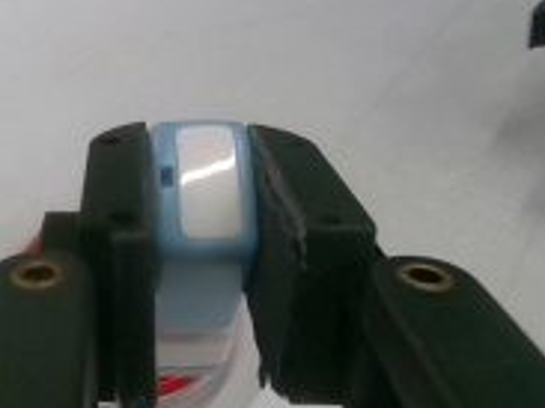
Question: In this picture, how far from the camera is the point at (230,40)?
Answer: 35 centimetres

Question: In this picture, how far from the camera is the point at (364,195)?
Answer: 30 centimetres

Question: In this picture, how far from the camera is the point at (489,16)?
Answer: 44 centimetres

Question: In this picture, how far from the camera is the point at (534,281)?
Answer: 29 centimetres

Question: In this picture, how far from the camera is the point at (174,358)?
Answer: 13 centimetres

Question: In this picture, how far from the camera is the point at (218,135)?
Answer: 11 centimetres

